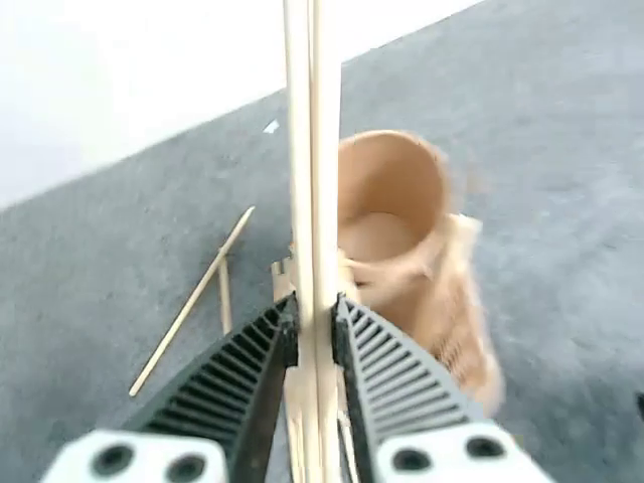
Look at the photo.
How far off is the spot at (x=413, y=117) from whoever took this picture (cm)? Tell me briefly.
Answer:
From the lens, the spot at (x=413, y=117) is about 45.7cm away.
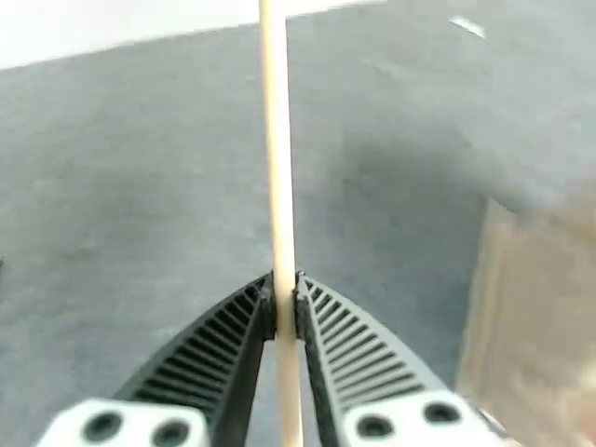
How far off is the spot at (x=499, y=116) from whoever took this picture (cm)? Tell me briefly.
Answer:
From the lens, the spot at (x=499, y=116) is about 32.9cm away.
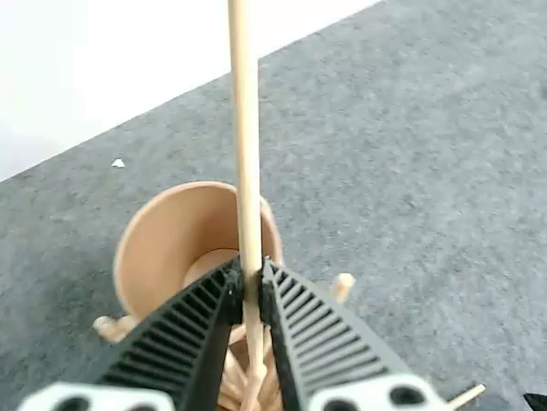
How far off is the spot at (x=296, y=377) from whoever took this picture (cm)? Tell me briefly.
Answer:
From the lens, the spot at (x=296, y=377) is about 8.4cm away.
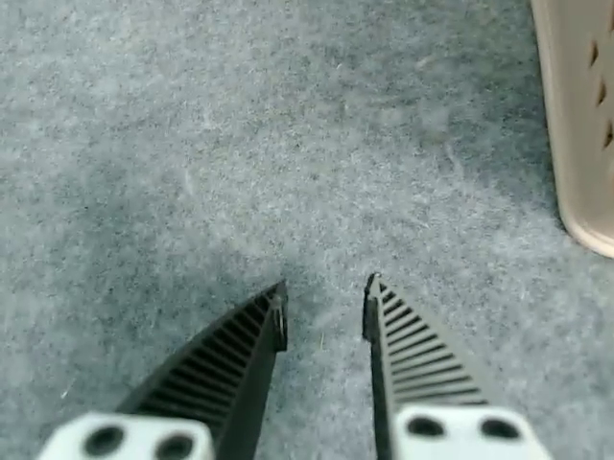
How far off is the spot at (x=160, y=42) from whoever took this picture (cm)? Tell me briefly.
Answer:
From the lens, the spot at (x=160, y=42) is about 22.6cm away.
